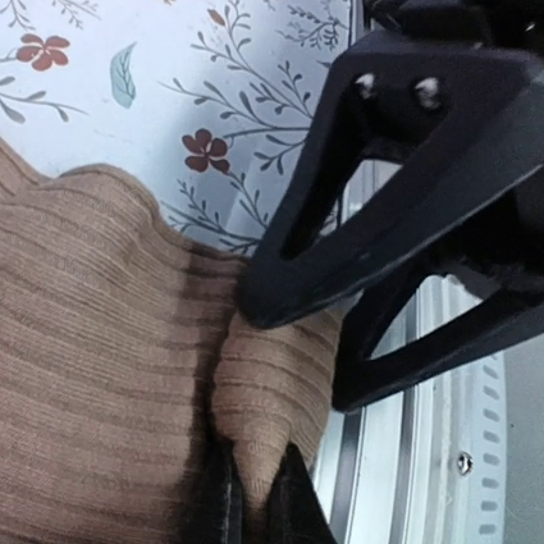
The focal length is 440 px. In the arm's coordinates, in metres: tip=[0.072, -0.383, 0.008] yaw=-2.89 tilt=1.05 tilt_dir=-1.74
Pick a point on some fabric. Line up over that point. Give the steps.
Fabric: pixel (51, 350)
Where the gripper would land: (231, 460)
Offset right in the image ≈ -0.050 m
Offset up in the image ≈ 0.020 m
Image right, in the arm's axes = (cos(yaw), sin(yaw)) = (cos(-2.89), sin(-2.89)) = (-0.969, -0.249)
Image up, in the arm's axes = (-sin(yaw), cos(yaw)) = (0.249, -0.969)
Move = offset right * image right + offset up * image up = -0.050 * (-0.969, -0.249) + 0.020 * (0.249, -0.969) = (0.053, -0.007) m
New position = tip + move = (0.072, -0.383) + (0.053, -0.007) = (0.125, -0.390) m
Distance to move = sqrt(0.053^2 + (-0.007)^2) = 0.053 m
Lined up before the move (within 0.02 m)? 0.053 >= 0.02, so no
